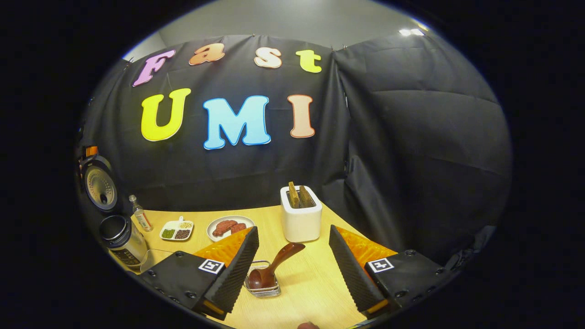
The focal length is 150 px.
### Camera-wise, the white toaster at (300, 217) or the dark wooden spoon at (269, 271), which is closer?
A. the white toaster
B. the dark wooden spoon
B.

